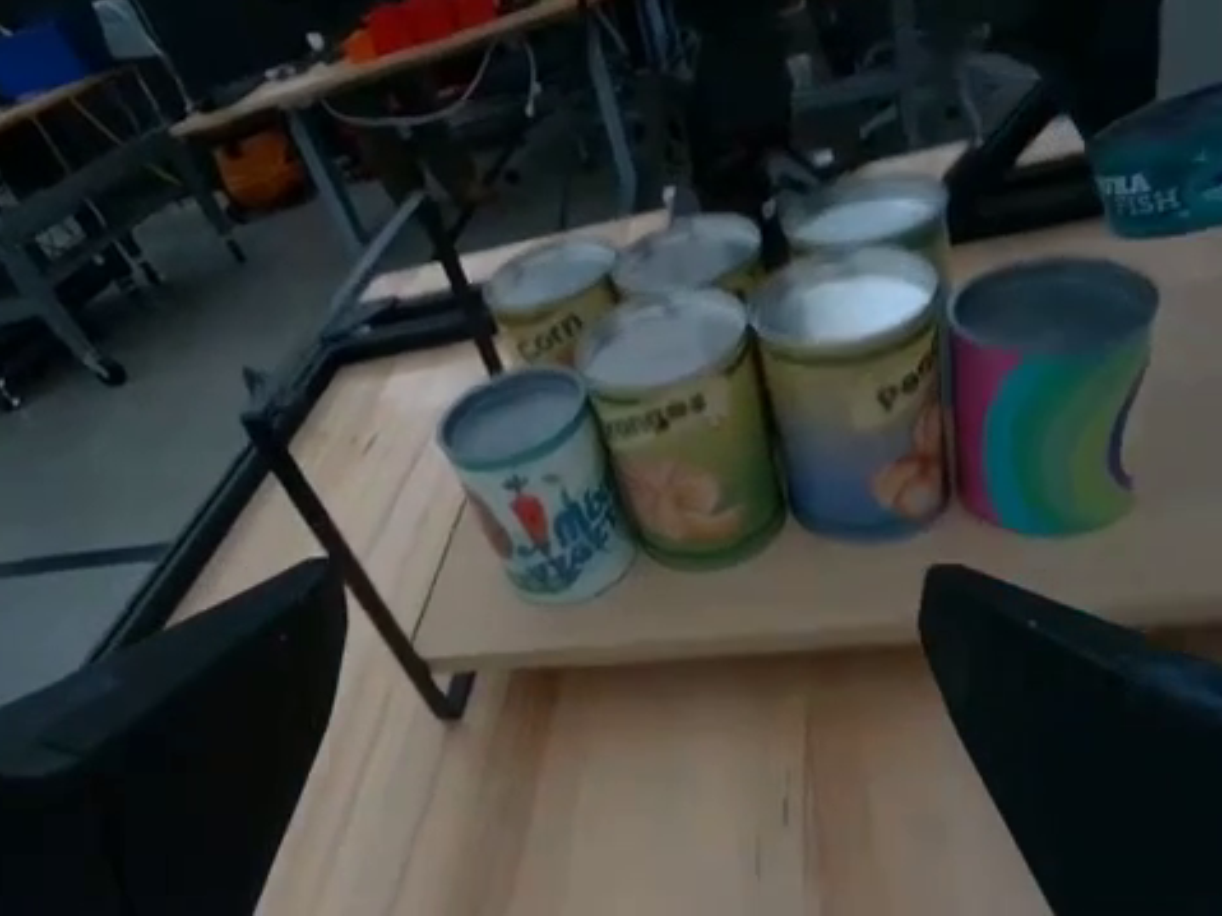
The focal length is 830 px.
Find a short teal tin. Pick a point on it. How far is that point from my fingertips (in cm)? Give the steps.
Where the fingertips would meet: at (656, 609), depth ≈ 11.0 cm
Short teal tin: at (1182, 159), depth ≈ 27.2 cm
Ahead = object depth − fingertip depth = 27.2 − 11.0 = 16.2 cm
Right of the fingertips ≈ 19.1 cm
Down from the fingertips ≈ -12.1 cm
Total distance = √(ahead² + right² + down²) = √(16.2² + 19.1² + (-12.1)²) = 27.8 cm
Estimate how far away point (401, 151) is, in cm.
341.8
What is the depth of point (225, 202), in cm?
473.1
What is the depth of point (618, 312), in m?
0.340
